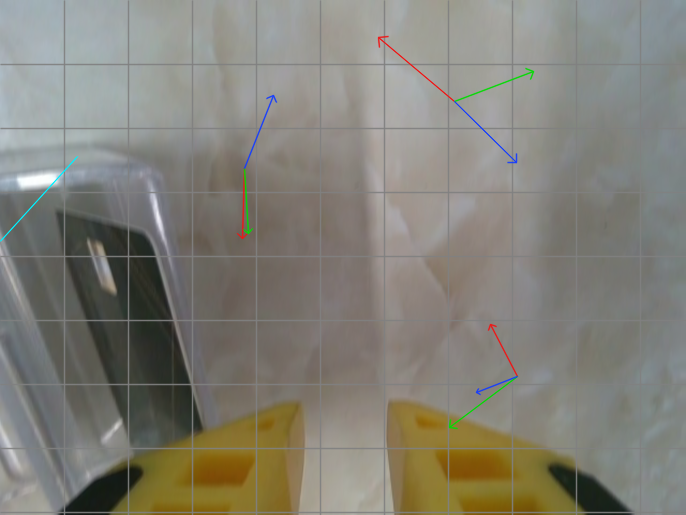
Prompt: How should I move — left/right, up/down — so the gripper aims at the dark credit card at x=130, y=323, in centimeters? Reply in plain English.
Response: 6.2 centimetres to the left and 0.4 centimetres up to line up with the dark credit card at x=130, y=323.

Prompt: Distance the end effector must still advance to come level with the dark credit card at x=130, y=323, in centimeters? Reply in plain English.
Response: The dark credit card at x=130, y=323 is 3.3 centimetres ahead.

